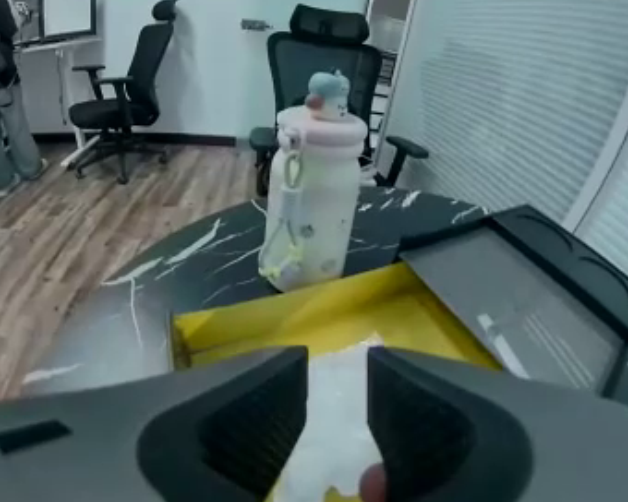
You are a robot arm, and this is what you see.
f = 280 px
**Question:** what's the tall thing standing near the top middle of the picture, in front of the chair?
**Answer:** it's a white bottle with a pale pink lid and a little figure on top.

**Question:** Quick one: point column 181, row 159 or the white bottle at column 313, row 200, which is farther out from the camera?
**Answer:** point column 181, row 159

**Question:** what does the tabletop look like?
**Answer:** it's a dark tabletop with white marble-like streaks.

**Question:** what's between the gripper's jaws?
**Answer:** something white and crumpled

**Question:** How far off is the open yellow box at column 270, row 327 from whoever took this picture in inches?
**Answer:** 8.9 in

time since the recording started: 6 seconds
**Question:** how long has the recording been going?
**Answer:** it's been going for 6 seconds.

